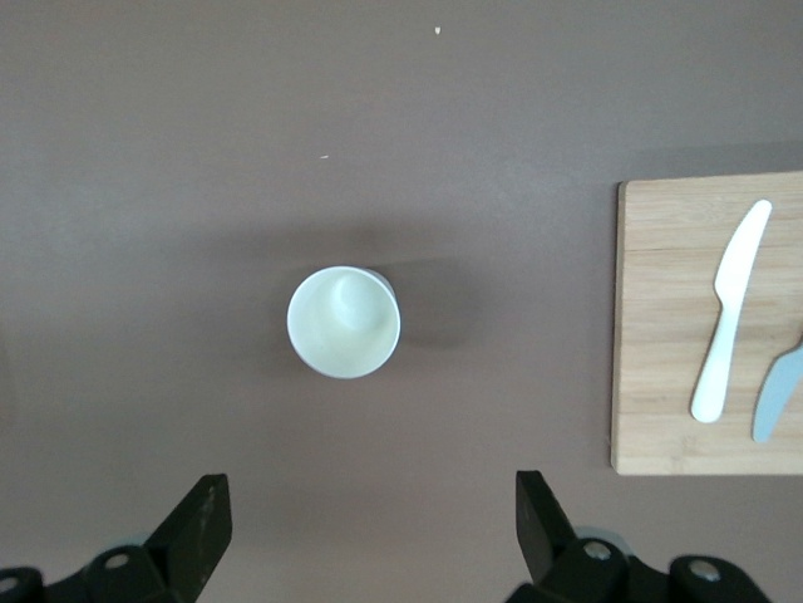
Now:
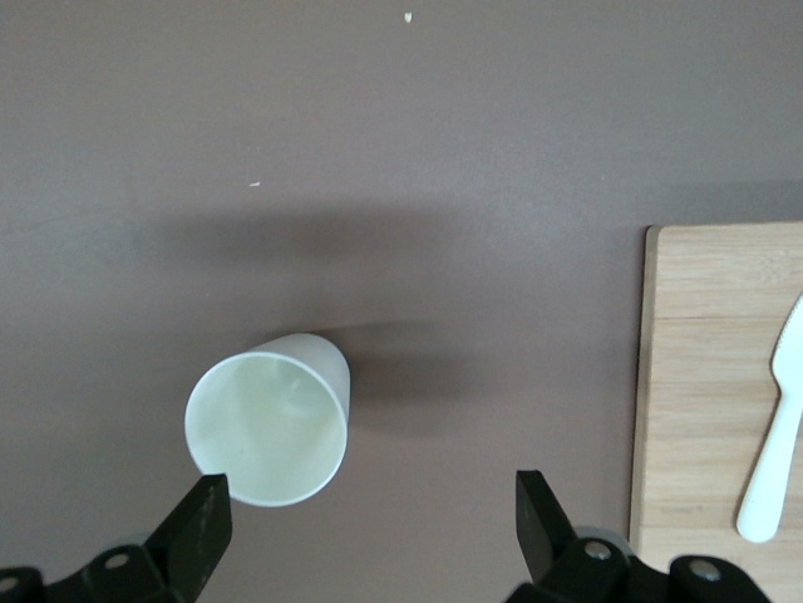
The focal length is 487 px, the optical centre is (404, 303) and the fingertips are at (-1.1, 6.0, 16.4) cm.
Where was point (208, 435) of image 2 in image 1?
[300, 333]
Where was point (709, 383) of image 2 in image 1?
[668, 300]
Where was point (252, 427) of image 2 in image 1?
[326, 334]
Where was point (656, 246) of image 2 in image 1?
[625, 196]
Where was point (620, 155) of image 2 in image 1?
[597, 128]
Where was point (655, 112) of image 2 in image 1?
[624, 95]
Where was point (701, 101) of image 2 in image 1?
[659, 85]
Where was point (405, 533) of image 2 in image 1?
[437, 423]
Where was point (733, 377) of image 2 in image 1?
[686, 295]
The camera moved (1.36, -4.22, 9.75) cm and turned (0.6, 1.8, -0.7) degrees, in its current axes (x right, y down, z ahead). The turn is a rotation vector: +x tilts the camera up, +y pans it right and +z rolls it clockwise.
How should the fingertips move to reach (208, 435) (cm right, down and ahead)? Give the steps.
Match in image 1: (300, 333)
Lens distortion: small
Without the rotation = (300, 333) rotated by (-0.6, -1.8, 0.7) degrees = (283, 337)
Disparity in y = 337 - 435 = -98 px
Pixels from centre = 337 - 303 = 34 px
Depth = (focal length * move down - pixels from centre * move ahead) / disparity = (487 * (-4.22) - 34 * 9.75) / (-98) = (-2055.14 - 331.5) / (-98) = -2386.64 / (-98) = 24.4 cm
Right of the camera = (x - centre x) * depth / focal length = (208 - 404) * 24.4 / 487 = -9.8 cm
Down from the camera = (y - centre y) * depth / focal length = (435 - 303) * 24.4 / 487 = 6.6 cm
From the fingertips = (right, down, depth) - fingertips = (-9.8, 6.6, 24.4) - (-1.1, 6.0, 16.4) = (-8.7, 0.6, 8.0) cm
Between the fingers? no
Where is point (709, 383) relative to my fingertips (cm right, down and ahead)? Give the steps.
Match in image 1: (668, 300)
Lens distortion: small
Without the rotation = (668, 300) rotated by (-0.6, -1.8, 0.7) degrees = (649, 308)
Disparity in y = 308 - 383 = -75 px
Pixels from centre = 308 - 303 = 5 px
Depth = (focal length * move down - pixels from centre * move ahead) / disparity = (487 * (-4.22) - 5 * 9.75) / (-75) = (-2055.14 - 48.75) / (-75) = -2103.89 / (-75) = 28.1 cm
Right of the camera: about 17.8 cm
Down from the camera: about 4.7 cm
From the fingertips = (right, down, depth) - fingertips = (17.8, 4.7, 28.1) - (-1.1, 6.0, 16.4) = (18.9, -1.3, 11.7) cm
Between the fingers? no
